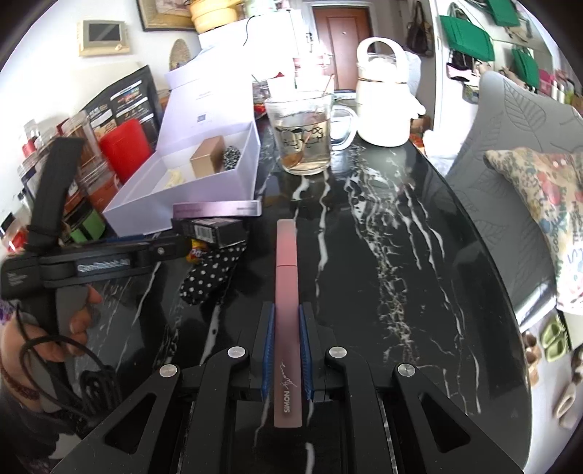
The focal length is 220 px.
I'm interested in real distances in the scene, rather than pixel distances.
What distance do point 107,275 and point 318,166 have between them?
27.1 centimetres

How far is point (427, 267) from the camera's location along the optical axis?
16.9 cm

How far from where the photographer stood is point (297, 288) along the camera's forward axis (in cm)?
12.6

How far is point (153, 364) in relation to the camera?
14.9cm

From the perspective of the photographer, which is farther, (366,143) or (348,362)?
(366,143)

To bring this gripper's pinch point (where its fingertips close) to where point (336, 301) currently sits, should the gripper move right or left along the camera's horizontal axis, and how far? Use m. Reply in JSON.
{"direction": "right", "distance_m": 0.037}

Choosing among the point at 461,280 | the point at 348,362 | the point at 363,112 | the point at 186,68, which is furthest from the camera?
the point at 186,68

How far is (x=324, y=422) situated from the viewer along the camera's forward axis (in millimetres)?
108

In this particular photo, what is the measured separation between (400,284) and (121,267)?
20.5 centimetres

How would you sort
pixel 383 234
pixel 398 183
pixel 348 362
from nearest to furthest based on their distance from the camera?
pixel 348 362 < pixel 383 234 < pixel 398 183

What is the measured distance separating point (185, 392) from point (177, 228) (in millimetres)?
198

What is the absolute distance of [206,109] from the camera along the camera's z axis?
1.279 feet

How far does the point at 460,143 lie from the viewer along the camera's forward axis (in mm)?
1410

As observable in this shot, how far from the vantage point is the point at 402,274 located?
6.73 inches

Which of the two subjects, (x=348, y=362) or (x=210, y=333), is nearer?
(x=348, y=362)

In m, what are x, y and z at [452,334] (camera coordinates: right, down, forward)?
(0.124, 0.064, 0.125)

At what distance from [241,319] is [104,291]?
206mm

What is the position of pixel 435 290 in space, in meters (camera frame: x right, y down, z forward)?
(0.123, 0.034, 0.153)

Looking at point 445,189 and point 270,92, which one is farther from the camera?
point 270,92

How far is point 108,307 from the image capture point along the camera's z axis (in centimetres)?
19.7

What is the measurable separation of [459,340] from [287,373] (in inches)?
5.16

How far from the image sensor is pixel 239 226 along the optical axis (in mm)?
189

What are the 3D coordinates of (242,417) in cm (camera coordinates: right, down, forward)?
(-3.0, 11.2, 11.7)

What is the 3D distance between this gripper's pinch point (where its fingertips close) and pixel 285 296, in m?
0.01

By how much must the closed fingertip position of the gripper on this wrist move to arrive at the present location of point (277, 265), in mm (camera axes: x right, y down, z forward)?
(-7, -26, 7)

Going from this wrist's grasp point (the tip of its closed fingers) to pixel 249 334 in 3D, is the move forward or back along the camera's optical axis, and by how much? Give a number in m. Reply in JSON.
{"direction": "back", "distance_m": 0.038}

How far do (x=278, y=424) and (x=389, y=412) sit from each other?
5.5cm
